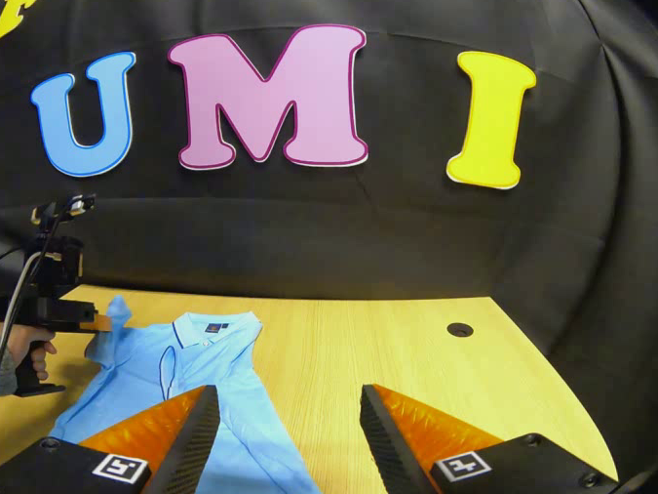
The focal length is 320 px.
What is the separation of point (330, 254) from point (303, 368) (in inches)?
10.40

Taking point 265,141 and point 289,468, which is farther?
point 265,141

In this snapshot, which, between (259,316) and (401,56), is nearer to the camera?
(401,56)

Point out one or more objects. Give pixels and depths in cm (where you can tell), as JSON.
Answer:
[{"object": "sleeve", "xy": [117, 322]}, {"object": "table", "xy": [412, 361], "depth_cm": 46.1}]

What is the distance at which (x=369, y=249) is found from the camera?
24.27 inches

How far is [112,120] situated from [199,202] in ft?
0.891

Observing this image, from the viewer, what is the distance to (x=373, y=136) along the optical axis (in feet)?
1.673

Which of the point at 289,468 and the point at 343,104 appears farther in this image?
the point at 343,104

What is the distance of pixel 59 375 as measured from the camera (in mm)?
344

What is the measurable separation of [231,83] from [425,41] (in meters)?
0.359

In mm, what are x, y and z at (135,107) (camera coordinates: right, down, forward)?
(-356, -306, 454)

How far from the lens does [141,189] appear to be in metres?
0.533

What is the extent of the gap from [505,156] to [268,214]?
0.483m

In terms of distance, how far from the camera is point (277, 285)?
2.165 feet

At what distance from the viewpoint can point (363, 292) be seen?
67.1 centimetres

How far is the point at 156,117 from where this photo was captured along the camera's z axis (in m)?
0.467

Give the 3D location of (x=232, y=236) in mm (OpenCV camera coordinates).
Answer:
(-190, -23, 595)

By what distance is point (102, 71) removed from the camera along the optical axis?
16.04 inches
